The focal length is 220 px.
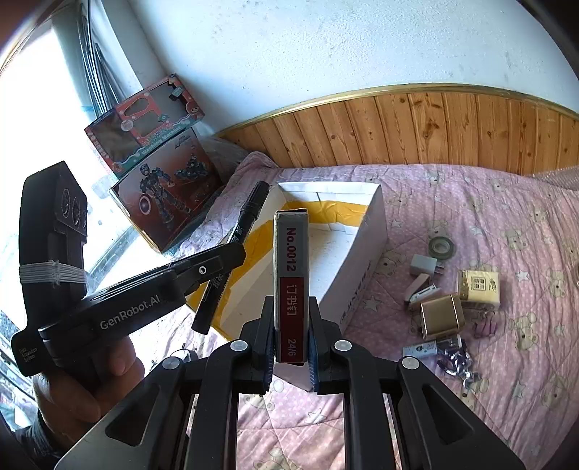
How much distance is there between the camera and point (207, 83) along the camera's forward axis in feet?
2.23

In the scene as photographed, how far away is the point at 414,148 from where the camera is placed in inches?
19.85

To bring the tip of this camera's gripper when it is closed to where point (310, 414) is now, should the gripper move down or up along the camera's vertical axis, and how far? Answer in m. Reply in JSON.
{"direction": "down", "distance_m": 0.187}

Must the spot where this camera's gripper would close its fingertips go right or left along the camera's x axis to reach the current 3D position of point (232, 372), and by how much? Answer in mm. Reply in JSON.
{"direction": "left", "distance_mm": 21}

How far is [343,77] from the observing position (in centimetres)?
46.4

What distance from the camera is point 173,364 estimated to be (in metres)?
0.07

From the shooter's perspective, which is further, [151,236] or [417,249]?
[151,236]

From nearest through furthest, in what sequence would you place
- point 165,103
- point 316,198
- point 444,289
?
point 444,289, point 316,198, point 165,103

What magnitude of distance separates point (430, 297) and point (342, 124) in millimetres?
535

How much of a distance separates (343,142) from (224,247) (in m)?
0.61

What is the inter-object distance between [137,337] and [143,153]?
65.0 centimetres

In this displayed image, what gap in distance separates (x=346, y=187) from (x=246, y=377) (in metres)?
0.35

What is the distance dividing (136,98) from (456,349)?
1.20 m

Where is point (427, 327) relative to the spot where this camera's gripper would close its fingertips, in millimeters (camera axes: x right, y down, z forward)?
(159, 59, 81)

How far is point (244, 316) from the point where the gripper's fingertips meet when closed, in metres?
0.30

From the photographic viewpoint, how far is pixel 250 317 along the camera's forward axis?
0.39 meters

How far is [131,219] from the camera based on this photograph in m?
0.65

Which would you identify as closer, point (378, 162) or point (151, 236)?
point (378, 162)

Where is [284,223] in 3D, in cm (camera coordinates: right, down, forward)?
(-0.2, -0.9, 9.2)

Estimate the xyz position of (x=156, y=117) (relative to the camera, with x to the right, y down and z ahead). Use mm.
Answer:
(-548, -527, 685)

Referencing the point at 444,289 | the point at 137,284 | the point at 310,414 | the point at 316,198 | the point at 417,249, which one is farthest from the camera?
the point at 316,198

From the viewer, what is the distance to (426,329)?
20.9cm

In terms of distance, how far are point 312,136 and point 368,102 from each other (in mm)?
232

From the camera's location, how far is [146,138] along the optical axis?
66.6cm

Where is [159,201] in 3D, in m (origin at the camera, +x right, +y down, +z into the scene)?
(-0.502, -0.166, 0.741)

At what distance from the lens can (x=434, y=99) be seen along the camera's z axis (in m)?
0.37
